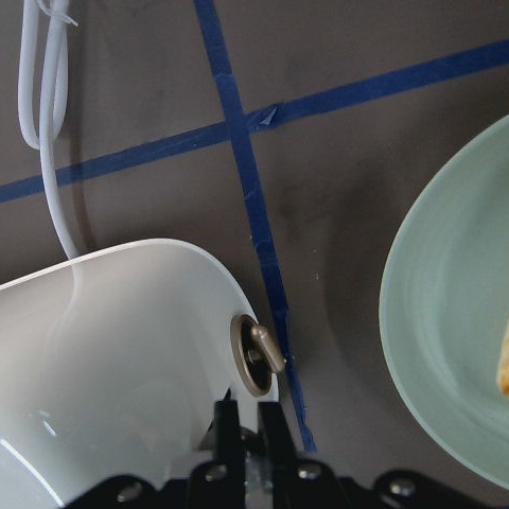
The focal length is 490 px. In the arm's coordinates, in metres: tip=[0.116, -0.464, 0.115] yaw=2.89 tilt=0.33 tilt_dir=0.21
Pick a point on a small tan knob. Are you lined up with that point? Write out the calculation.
Small tan knob: pixel (252, 355)
Going straight down, the gripper lands at: (294, 312)
Offset right in the image ≈ -0.013 m
Offset up in the image ≈ -0.005 m
Image right, in the arm's axes = (cos(yaw), sin(yaw)) = (cos(2.89), sin(2.89)) = (-0.969, 0.249)
Image up, in the arm's axes = (-sin(yaw), cos(yaw)) = (-0.249, -0.969)
Move = offset right × image right + offset up × image up = -0.013 × (-0.969, 0.249) + (-0.005) × (-0.249, -0.969) = (0.014, 0.002) m
Target = tip + move = (0.116, -0.464) + (0.014, 0.002) = (0.130, -0.462) m
Length of the move = √(0.014² + 0.002²) = 0.014 m
Lined up (within 0.02 m)? 0.014 < 0.02, so yes
